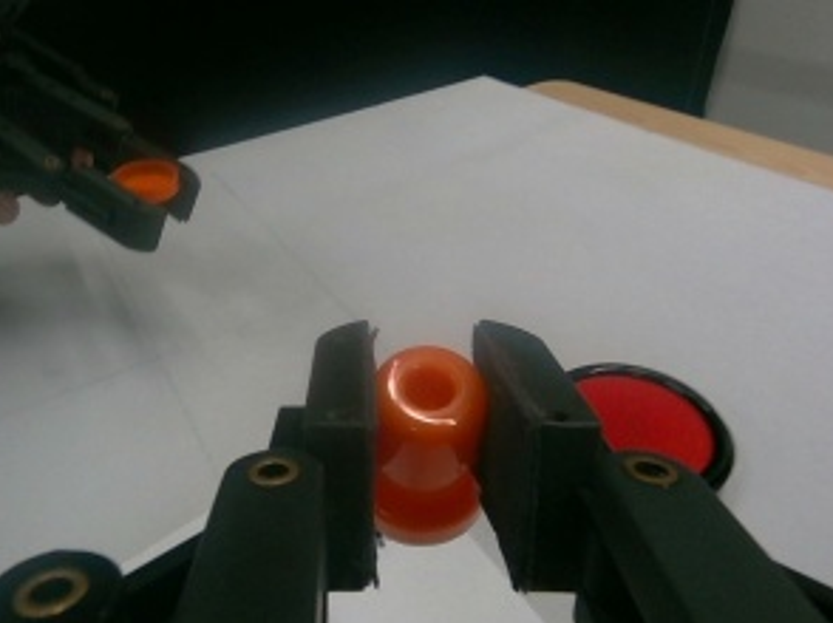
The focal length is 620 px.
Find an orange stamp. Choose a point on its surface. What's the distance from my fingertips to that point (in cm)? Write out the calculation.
Where the fingertips would meet: pixel (418, 375), depth ≈ 11.2 cm
Orange stamp: pixel (429, 426), depth ≈ 8.2 cm
Forward = object depth − fingertip depth = 8.2 − 11.2 = -3.0 cm
Right of the fingertips ≈ -0.1 cm
Down from the fingertips ≈ 0.5 cm
Straight-line distance = √(forward² + right² + down²) = √((-3.0)² + (-0.1)² + 0.5²) = 3.0 cm
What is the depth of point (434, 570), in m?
0.196
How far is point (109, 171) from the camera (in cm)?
28.7
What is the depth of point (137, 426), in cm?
26.0
